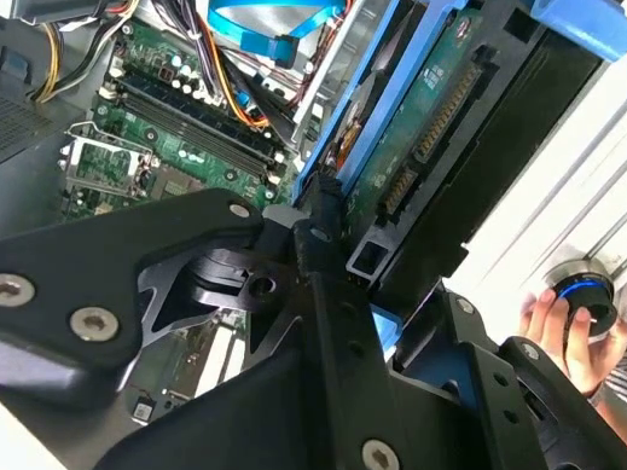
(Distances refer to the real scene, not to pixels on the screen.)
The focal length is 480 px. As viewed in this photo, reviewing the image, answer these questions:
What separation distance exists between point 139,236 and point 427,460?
0.062 metres

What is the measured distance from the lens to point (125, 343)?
0.220 ft

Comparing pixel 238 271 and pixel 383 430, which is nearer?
pixel 383 430

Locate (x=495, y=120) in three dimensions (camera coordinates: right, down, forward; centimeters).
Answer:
(4.1, -2.6, 10.6)

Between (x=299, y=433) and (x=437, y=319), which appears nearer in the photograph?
(x=299, y=433)

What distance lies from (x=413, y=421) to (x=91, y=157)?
42.8 centimetres

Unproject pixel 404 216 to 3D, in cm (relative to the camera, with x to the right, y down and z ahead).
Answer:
(2.3, -0.5, 12.0)

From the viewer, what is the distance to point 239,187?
0.442 m

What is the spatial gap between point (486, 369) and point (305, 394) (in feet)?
0.127

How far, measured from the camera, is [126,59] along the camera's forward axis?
1.287ft

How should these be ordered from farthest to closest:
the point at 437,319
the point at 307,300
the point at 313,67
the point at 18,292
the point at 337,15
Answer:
1. the point at 313,67
2. the point at 337,15
3. the point at 437,319
4. the point at 307,300
5. the point at 18,292

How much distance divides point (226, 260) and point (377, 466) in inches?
2.34

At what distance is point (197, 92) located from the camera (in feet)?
1.281

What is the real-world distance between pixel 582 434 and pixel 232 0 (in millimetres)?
247

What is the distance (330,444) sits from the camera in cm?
6.1

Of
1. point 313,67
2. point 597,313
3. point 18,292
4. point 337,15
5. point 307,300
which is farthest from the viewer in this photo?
point 597,313

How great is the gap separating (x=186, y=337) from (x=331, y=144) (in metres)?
0.345

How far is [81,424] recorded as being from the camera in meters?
0.064

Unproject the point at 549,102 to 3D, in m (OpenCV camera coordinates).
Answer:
(0.051, -0.029, 0.103)

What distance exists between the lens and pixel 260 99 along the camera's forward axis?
0.342m

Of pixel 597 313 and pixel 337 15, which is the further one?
pixel 597 313

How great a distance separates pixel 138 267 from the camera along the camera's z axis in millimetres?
81

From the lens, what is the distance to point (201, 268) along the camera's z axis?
0.103 metres
